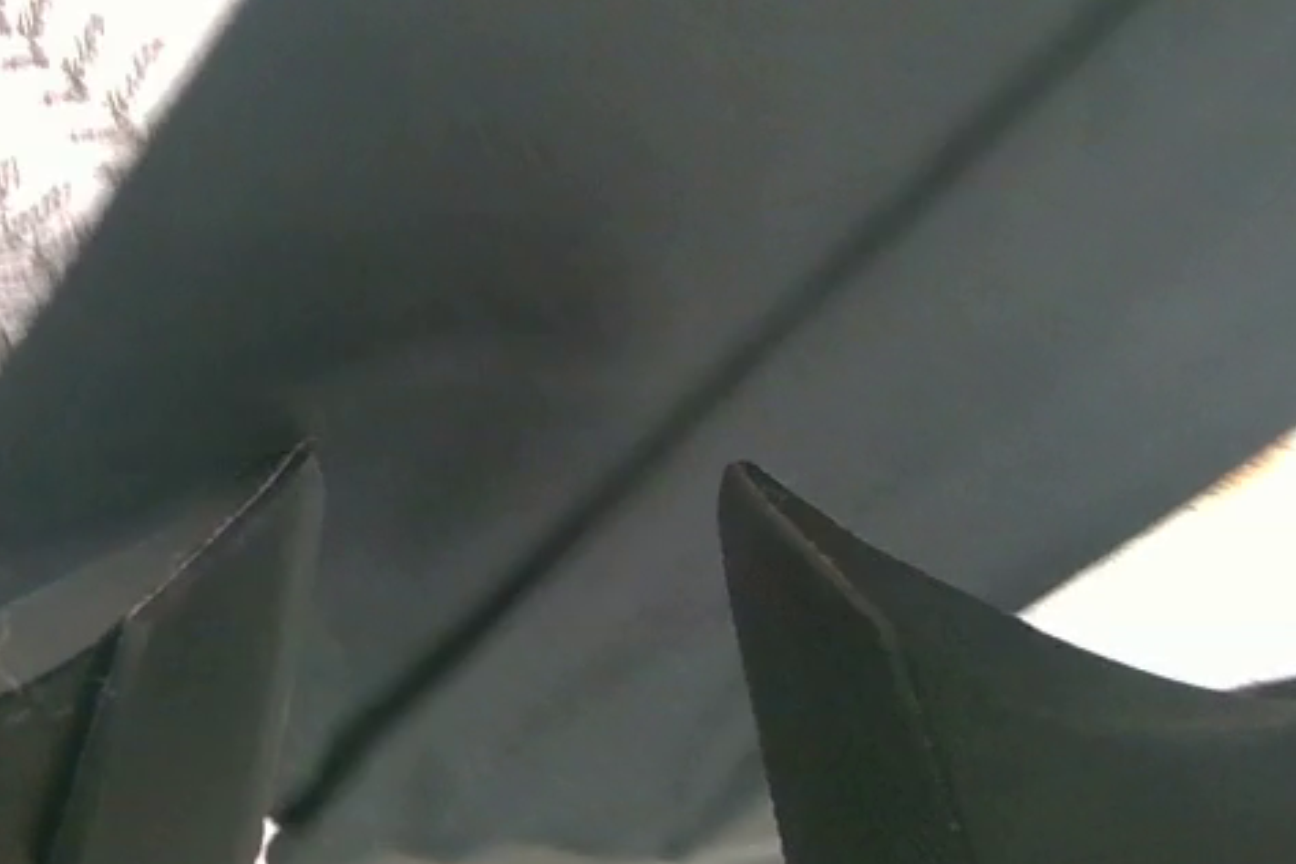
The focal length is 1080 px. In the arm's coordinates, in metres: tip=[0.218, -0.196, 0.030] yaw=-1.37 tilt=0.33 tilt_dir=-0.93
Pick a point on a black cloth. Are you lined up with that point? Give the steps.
Black cloth: pixel (865, 88)
Where the gripper would land: (476, 394)
Gap right in the picture ≈ 0.054 m
Gap up in the picture ≈ 0.044 m
Picture right, in the arm's axes = (cos(yaw), sin(yaw)) = (cos(-1.37), sin(-1.37)) = (0.199, -0.980)
Picture up, in the arm's axes = (-sin(yaw), cos(yaw)) = (0.980, 0.199)
Move = gap right × picture right + gap up × picture up = 0.054 × (0.199, -0.980) + 0.044 × (0.980, 0.199) = (0.054, -0.044) m
New position = tip + move = (0.218, -0.196) + (0.054, -0.044) = (0.272, -0.240) m
Length of the move = √(0.054² + (-0.044)²) = 0.070 m
Lined up (within 0.02 m)? 0.070 ≥ 0.02, so no
